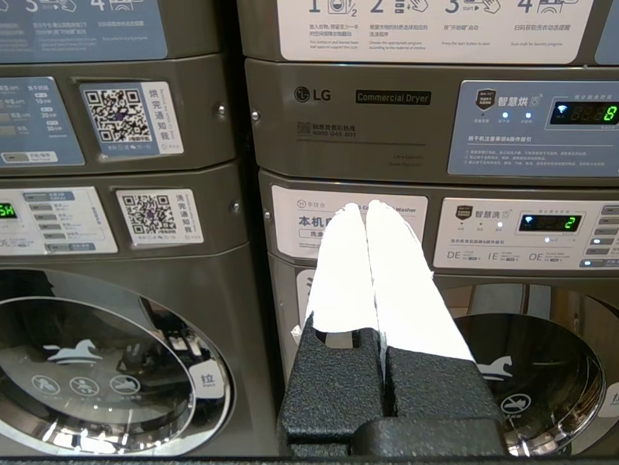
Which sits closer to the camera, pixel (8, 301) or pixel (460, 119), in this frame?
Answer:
pixel (460, 119)
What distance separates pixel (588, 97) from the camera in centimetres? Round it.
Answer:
40
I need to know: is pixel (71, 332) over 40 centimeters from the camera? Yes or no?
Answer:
Yes
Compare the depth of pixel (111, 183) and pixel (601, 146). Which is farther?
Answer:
pixel (111, 183)
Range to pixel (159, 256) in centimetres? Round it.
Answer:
61
